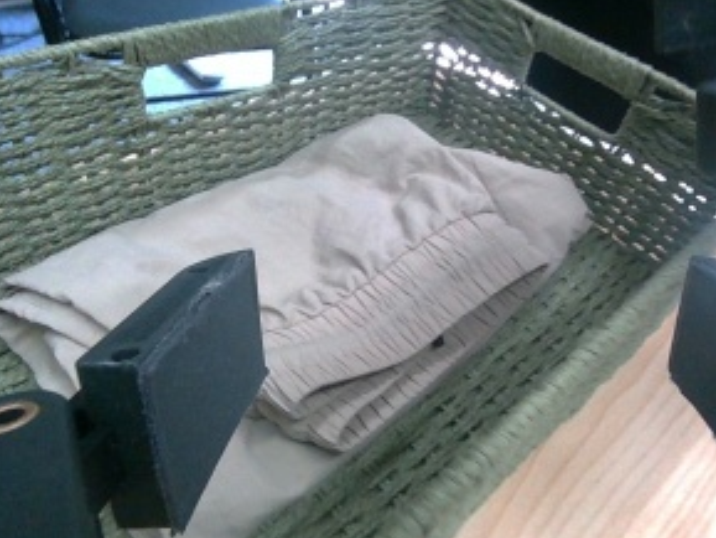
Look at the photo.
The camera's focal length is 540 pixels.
Of the two, the garment @ [365, 256] and pixel [239, 296], which one is farther back?
Answer:
The garment @ [365, 256] sits farther back.
Camera-to-pixel [239, 164] range?
Answer:
Depth: 37.0 cm.
I want the one farther from the camera, pixel [694, 360] or pixel [328, 348].
Answer:
Farther: pixel [328, 348]
Which of these two is further from the camera: pixel [318, 130], pixel [65, 340]?
Answer:
pixel [318, 130]
